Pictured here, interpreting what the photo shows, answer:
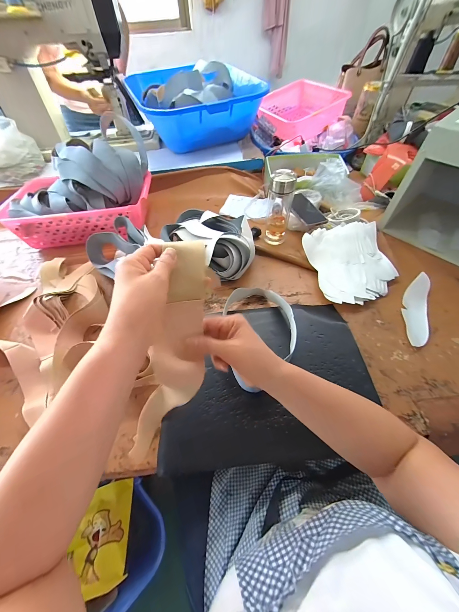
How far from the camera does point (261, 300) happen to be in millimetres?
605

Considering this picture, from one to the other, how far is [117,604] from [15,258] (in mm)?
1077

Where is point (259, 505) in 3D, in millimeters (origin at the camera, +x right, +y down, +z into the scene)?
(56, 364, 424)

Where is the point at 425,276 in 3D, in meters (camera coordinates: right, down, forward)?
(0.485, -0.073, 0.576)

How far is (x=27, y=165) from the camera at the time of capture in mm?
838

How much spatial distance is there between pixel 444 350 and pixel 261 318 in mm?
393

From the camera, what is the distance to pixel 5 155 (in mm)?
794

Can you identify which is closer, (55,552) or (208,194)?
(55,552)

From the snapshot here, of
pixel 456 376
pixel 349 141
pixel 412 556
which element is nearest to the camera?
pixel 412 556

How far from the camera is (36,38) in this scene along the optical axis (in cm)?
75.1

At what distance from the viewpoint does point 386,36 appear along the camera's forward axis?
944mm

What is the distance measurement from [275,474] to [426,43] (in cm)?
137.8

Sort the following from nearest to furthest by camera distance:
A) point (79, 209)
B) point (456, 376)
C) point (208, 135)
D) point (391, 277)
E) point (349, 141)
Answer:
point (456, 376)
point (391, 277)
point (79, 209)
point (208, 135)
point (349, 141)

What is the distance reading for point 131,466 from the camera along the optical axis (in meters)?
0.411

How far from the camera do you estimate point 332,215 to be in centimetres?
74.3

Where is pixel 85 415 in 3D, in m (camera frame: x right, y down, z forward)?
(-0.128, 0.098, 0.208)

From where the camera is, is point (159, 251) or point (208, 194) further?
point (208, 194)

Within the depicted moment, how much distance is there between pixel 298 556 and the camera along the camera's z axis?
223 mm

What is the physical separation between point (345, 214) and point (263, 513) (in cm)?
80.6

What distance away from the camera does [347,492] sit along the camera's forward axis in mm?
430

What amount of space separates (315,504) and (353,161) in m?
1.210

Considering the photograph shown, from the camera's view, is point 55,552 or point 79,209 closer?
point 55,552

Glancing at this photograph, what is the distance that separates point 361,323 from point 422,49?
1009 mm
